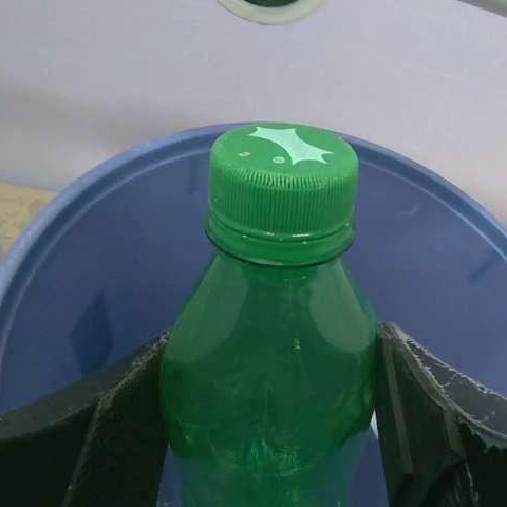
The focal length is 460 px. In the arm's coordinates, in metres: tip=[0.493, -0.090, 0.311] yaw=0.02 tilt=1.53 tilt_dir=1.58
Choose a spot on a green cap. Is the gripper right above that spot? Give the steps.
Green cap: at (283, 195)
Going straight down, the gripper lands at: (284, 330)
Error right in the image ≈ -0.016 m
Error up in the image ≈ -0.011 m (measured in the arm's xy plane; from this camera angle, the point appears above the landing spot)
Image right, in the arm's axes = (cos(yaw), sin(yaw)) = (cos(0.02), sin(0.02)) = (1.000, 0.020)
Image up, in the arm's axes = (-sin(yaw), cos(yaw)) = (-0.020, 1.000)
Move = error right × image right + error up × image up = -0.016 × (1.000, 0.020) + (-0.011) × (-0.020, 1.000) = (-0.016, -0.011) m
Goal = tip + move = (0.493, -0.090) + (-0.016, -0.011) = (0.477, -0.101) m
Length of the move = √((-0.016)² + (-0.011)²) = 0.019 m
Lined up (within 0.02 m)? 0.019 < 0.02, so yes
